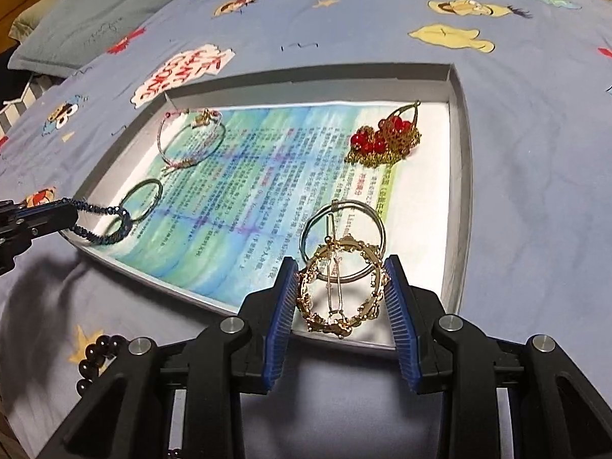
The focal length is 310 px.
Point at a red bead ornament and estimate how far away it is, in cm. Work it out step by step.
Position in the image: (385, 139)
Edges: (345, 161), (416, 126)
Size in pixels = sqrt((416 - 345)**2 + (161 - 126)**2) = 79 px
True size ~ 5.5 cm
Distance from the camera = focal length * true size / size in pixels = 310 * 5.5 / 79 = 21.6 cm
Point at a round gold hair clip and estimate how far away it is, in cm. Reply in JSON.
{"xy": [342, 289], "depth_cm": 14.1}
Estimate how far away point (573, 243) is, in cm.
13.5
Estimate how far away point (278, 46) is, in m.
0.368
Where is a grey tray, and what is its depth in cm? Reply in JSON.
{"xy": [464, 163], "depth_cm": 15.1}
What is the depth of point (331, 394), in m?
0.114
